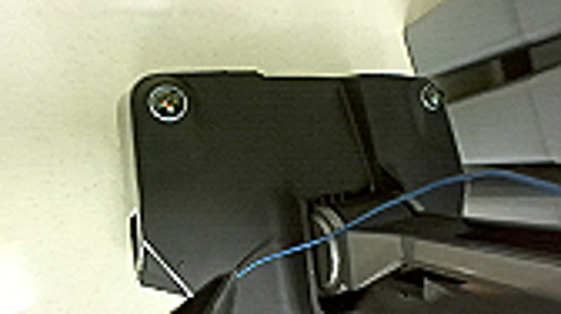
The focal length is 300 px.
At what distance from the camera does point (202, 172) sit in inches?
17.54

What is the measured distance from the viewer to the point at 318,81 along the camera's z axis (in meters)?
0.603

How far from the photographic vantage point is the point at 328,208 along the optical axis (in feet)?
1.408

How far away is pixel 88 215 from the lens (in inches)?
24.77

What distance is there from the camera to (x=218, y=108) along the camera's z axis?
0.472 meters

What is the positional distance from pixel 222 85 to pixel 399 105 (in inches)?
14.25

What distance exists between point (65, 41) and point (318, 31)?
0.651 metres

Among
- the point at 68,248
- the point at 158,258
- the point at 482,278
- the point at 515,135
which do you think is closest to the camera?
the point at 482,278

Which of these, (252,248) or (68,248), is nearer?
(252,248)

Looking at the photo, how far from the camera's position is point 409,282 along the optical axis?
338 mm

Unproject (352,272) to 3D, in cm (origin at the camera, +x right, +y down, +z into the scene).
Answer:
(9.0, 14.4, 37.8)

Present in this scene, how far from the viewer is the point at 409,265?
1.016 ft

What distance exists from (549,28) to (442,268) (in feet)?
2.419

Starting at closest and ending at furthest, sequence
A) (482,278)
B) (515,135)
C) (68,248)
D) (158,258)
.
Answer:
(482,278), (158,258), (68,248), (515,135)

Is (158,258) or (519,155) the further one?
(519,155)

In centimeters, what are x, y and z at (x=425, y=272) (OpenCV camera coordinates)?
(15.7, 12.4, 32.7)

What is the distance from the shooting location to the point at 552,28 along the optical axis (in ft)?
2.238

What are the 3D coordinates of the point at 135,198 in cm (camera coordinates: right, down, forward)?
(-20.3, 5.8, 42.3)

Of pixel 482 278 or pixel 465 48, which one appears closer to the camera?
pixel 482 278

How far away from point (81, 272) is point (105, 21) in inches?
21.51

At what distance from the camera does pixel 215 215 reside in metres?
0.437

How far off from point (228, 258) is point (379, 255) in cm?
20.3

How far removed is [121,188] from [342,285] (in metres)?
0.505
